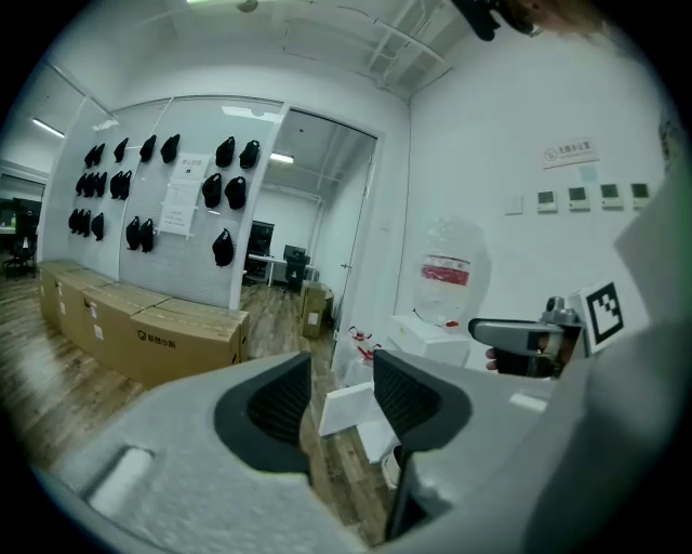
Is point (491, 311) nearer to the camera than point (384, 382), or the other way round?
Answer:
Point (384, 382)
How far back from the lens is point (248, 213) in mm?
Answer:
1058 millimetres
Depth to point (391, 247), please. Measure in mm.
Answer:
1362 millimetres
